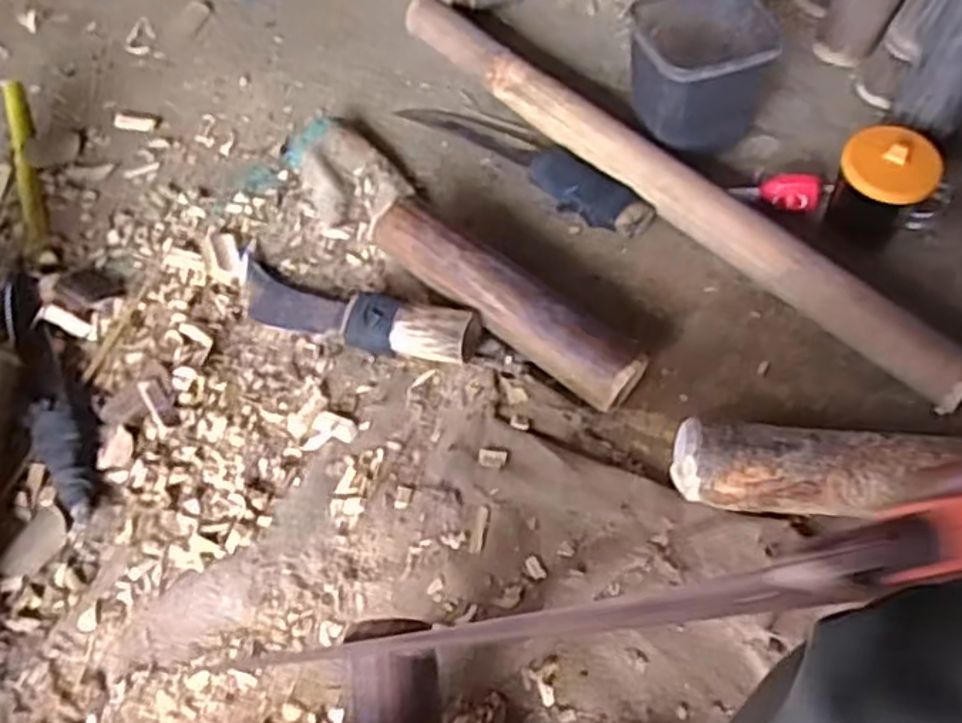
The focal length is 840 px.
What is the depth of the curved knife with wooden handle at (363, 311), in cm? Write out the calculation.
Edges: (243, 284), (475, 347)
Actual size: about 20.7 cm
Size in the image = sqrt((475 - 243)^2 + (347 - 284)^2) = 240 px
Distance = focal length * actual size / size in the image = 840 * 20.7 / 240 = 72.5 cm
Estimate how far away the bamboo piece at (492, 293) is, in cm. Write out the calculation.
Edges: (382, 209), (632, 390)
Actual size: about 26.1 cm
Size in the image = sqrt((632 - 382)^2 + (390 - 209)^2) = 309 px
Distance = focal length * actual size / size in the image = 840 * 26.1 / 309 = 71.0 cm
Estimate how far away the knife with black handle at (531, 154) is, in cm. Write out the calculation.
Edges: (419, 108), (637, 235)
Actual size: about 24.8 cm
Size in the image = sqrt((637 - 419)^2 + (235 - 108)^2) = 252 px
Distance = focal length * actual size / size in the image = 840 * 24.8 / 252 = 82.7 cm
